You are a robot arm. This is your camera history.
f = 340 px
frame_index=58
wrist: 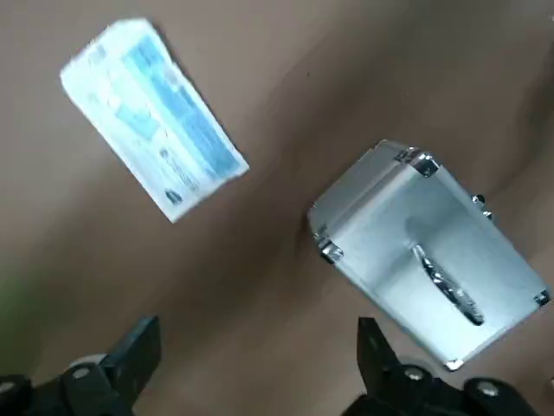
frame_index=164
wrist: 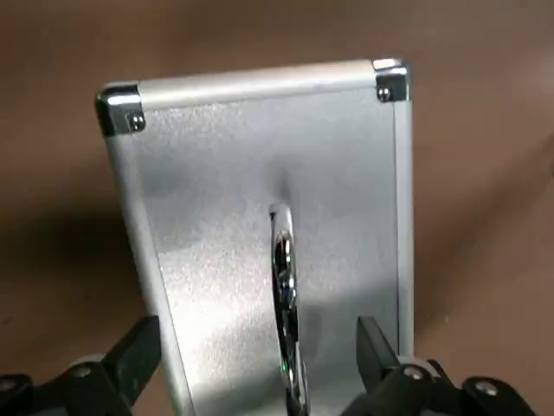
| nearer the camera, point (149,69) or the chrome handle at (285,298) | the chrome handle at (285,298) |
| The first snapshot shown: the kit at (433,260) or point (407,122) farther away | point (407,122) |
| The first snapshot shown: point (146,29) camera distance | 42 centimetres |
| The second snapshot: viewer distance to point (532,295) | 41 centimetres |
